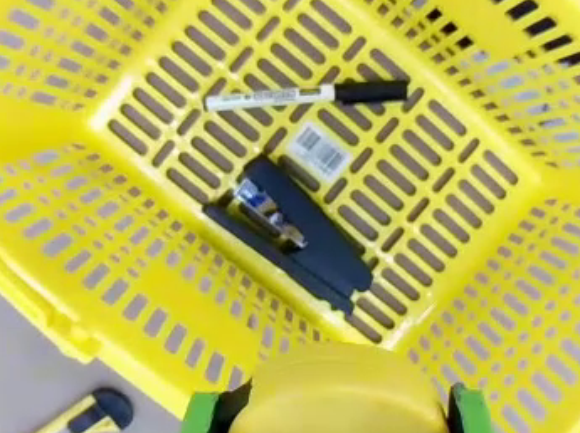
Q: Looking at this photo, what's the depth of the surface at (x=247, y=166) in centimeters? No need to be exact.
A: It's about 40 centimeters away.
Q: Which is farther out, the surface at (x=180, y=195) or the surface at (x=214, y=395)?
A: Farther: the surface at (x=180, y=195)
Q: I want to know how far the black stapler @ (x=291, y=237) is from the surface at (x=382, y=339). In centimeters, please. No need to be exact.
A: Approximately 10 centimeters.
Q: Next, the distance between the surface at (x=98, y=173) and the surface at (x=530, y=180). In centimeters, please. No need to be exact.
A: My estimate is 30 centimeters.
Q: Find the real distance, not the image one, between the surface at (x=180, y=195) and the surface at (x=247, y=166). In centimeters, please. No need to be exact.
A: Approximately 5 centimeters.
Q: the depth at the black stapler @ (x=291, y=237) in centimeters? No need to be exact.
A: Around 41 centimeters.
